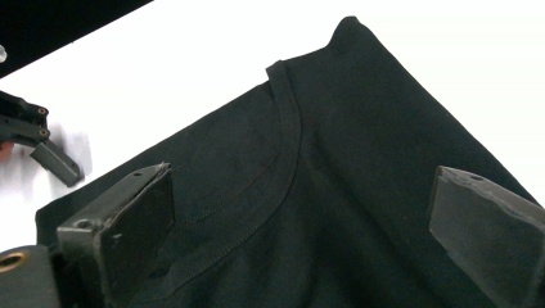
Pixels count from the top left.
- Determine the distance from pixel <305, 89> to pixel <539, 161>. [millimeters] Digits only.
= 166
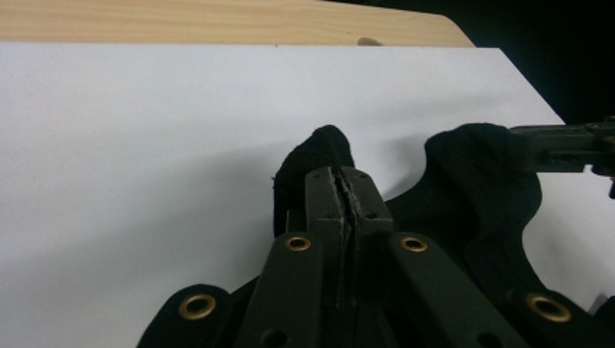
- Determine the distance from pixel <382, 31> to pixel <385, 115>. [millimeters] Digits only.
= 182
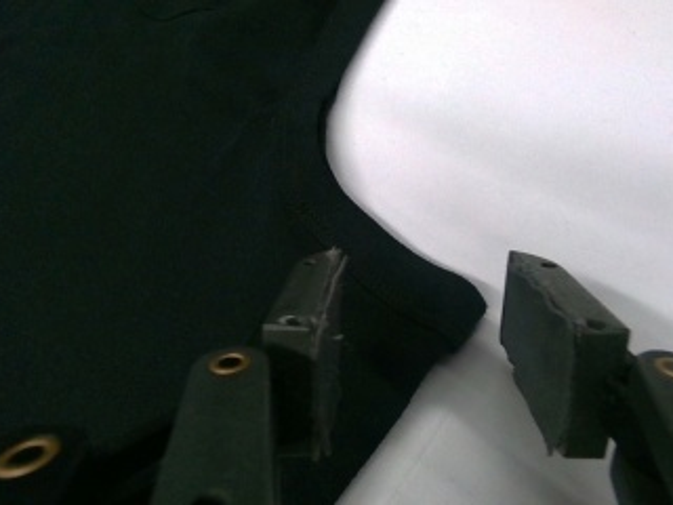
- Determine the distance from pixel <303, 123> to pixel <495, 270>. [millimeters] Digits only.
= 85
